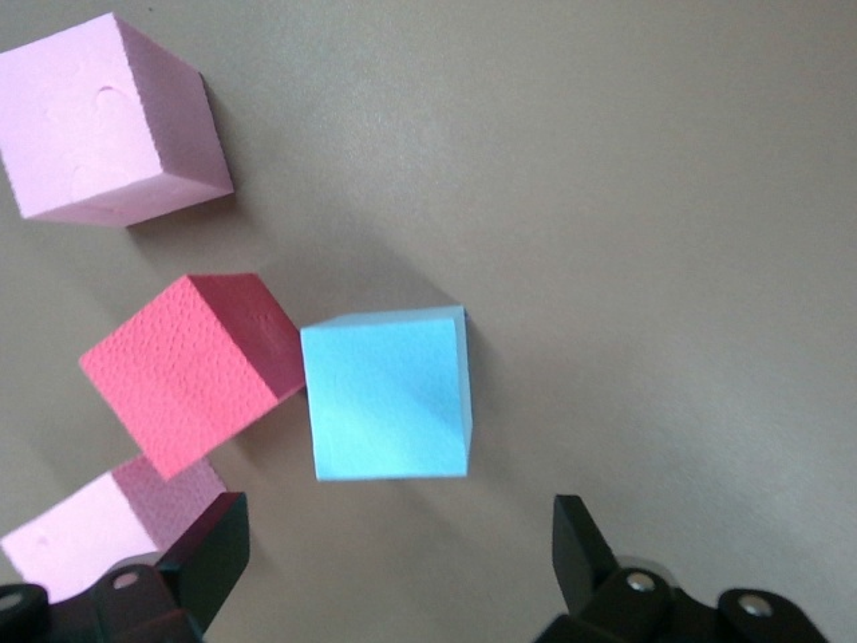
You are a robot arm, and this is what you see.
Input: To push the pink cube at pixel 114,121 away from the gripper, which side of it should your hand go on, right or left, as seen from the camera?
Output: right
Input: With y measured downward from the top of the image, whose center has the lower y number, the red block at pixel 188,369 or the pink cube at pixel 114,121?
Output: the pink cube
Input: Sweeping your gaze up the frame from its lower edge, which would you notice first, the red block at pixel 188,369 or the pink cube at pixel 114,121?
Output: the red block
